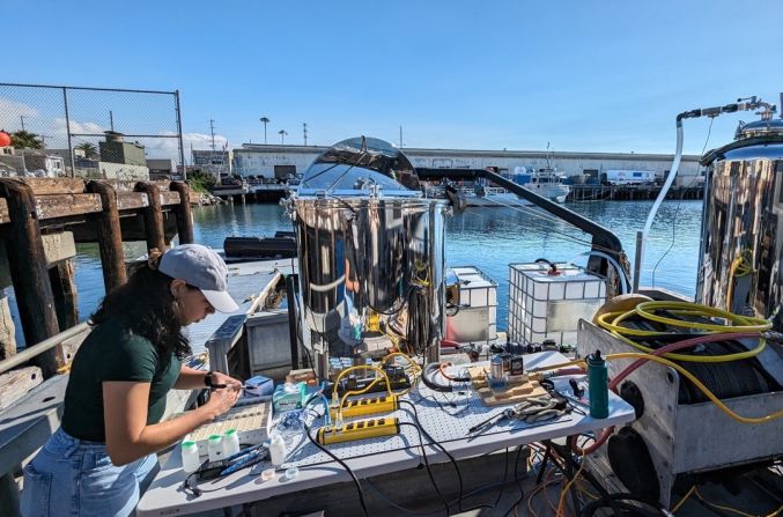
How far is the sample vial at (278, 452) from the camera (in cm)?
189.9
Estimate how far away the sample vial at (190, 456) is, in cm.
186.1
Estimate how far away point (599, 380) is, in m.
2.139
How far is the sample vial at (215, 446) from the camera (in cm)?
190.5
